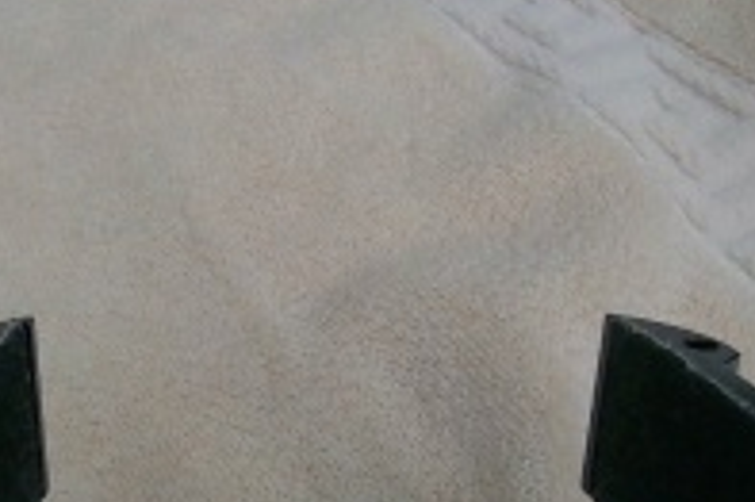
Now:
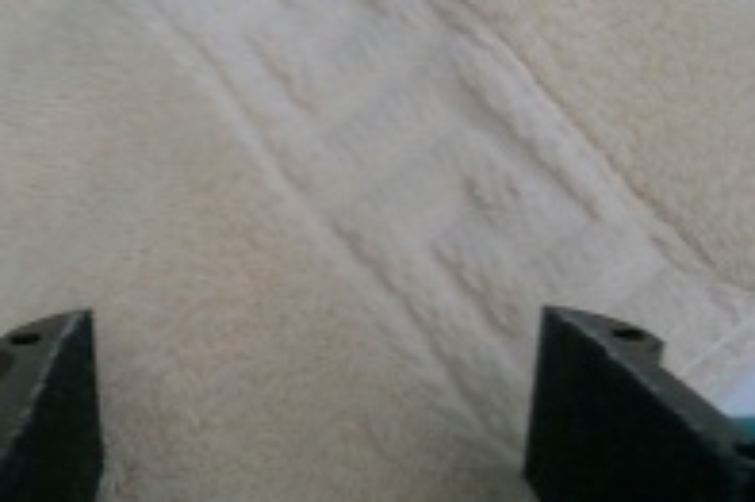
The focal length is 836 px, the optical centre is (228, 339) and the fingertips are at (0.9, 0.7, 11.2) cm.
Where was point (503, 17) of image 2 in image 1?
out of view
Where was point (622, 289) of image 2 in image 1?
out of view
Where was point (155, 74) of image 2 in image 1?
[598, 141]
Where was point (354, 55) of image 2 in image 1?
[725, 144]
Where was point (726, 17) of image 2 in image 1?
out of view
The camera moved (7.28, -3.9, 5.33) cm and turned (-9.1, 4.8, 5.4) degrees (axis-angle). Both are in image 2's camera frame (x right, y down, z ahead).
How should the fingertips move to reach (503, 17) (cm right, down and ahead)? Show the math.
Same point in image 1: out of view, so can't triangulate
Depth ≈ 13.9 cm
Right of the camera = (x - centre x) · depth / focal length = (503 - 228) · 13.9 / 836 = 4.6 cm
Down from the camera = (y - centre y) · depth / focal length = (17 - 339) · 13.9 / 836 = -5.4 cm
From the fingertips = (right, down, depth) - fingertips = (4.6, -5.4, 13.9) - (0.9, 0.7, 11.2) = (3.7, -6.1, 2.7) cm
Would closing now pinch that exact spot? no
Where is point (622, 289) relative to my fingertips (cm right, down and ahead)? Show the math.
Same point in image 1: out of view, so can't triangulate
Depth ≈ 11.9 cm
Right of the camera = (x - centre x) · depth / focal length = (622 - 228) · 11.9 / 836 = 5.6 cm
Down from the camera = (y - centre y) · depth / focal length = (289 - 339) · 11.9 / 836 = -0.7 cm
From the fingertips = (right, down, depth) - fingertips = (5.6, -0.7, 11.9) - (0.9, 0.7, 11.2) = (4.7, -1.4, 0.7) cm
Would closing now pinch that exact spot? maybe
